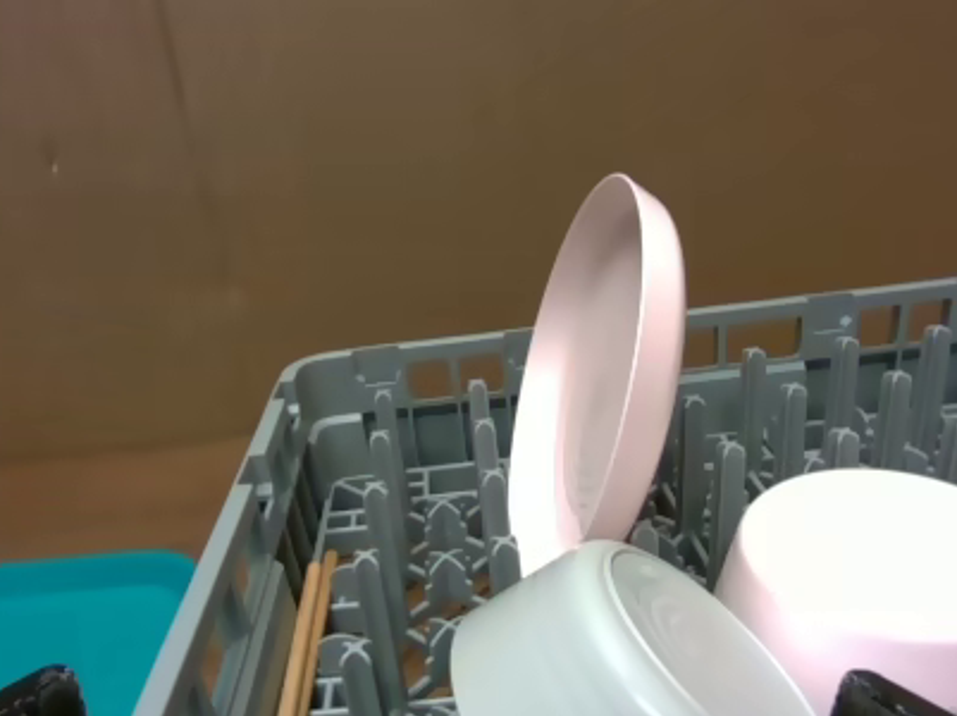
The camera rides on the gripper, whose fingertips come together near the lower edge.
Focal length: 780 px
Is the chopstick seen at x=285, y=702 on the gripper's right or left side?
A) right B) left
B
Is the chopstick seen at x=285, y=702 still farther away than 0.09 m along the line the tool tip is pointing?
A) Yes B) No
A
